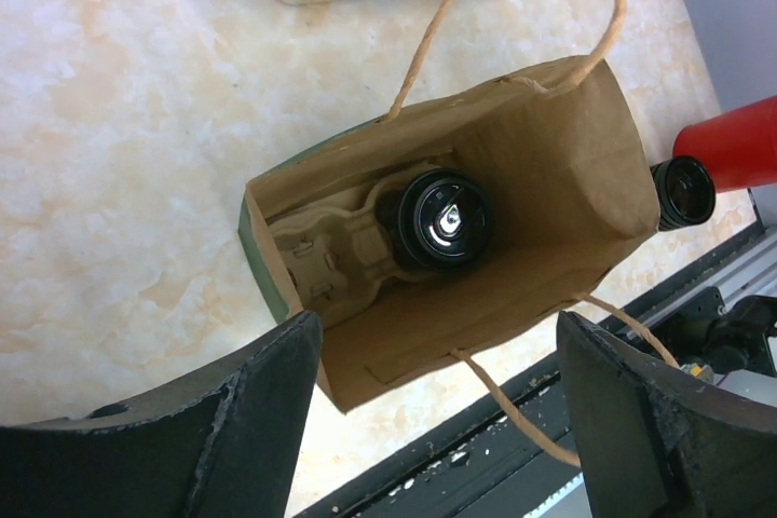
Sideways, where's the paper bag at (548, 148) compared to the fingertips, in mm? 75 right
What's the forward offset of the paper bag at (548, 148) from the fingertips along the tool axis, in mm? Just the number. 179
